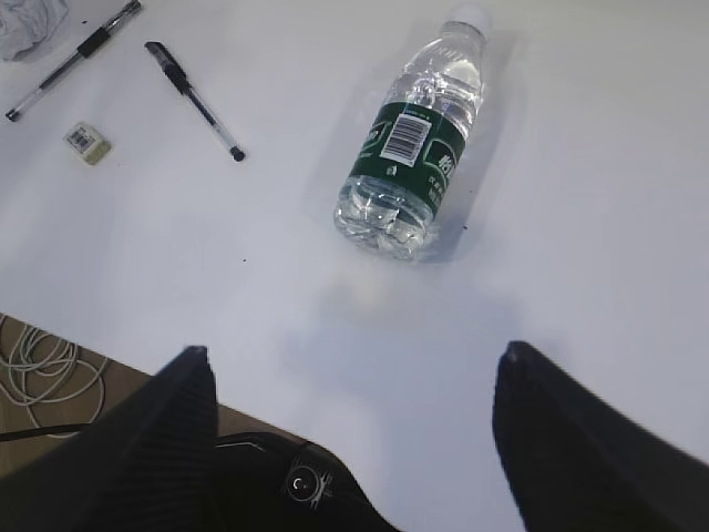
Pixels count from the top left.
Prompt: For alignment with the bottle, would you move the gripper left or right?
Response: right

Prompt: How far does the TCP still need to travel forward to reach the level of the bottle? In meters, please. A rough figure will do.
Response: about 0.22 m

